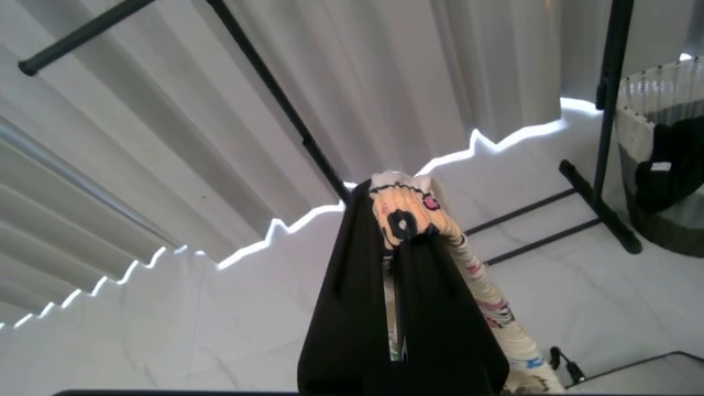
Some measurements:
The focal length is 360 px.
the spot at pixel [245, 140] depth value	1.35 m.
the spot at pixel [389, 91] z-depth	1.28 m.
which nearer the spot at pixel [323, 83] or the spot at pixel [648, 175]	The spot at pixel [648, 175].
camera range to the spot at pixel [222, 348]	1.43 m.
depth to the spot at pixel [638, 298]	1.02 m.
